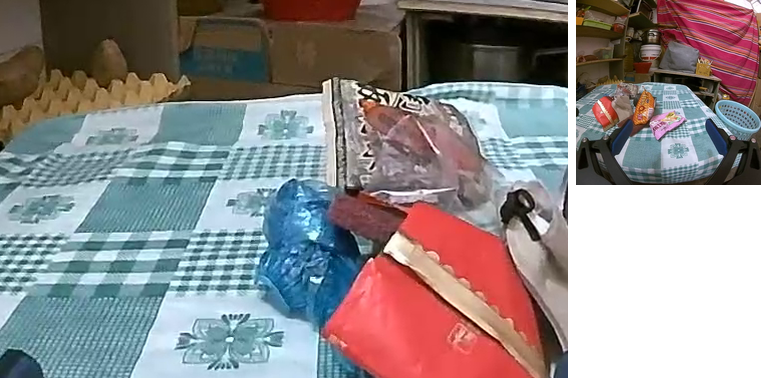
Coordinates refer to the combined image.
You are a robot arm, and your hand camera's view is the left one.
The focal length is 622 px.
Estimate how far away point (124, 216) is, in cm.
40.2
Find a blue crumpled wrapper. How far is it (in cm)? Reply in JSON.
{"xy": [300, 245], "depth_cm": 29.0}
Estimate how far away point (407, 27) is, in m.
0.956
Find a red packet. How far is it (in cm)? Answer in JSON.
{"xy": [441, 335], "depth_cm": 20.5}
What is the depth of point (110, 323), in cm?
29.0
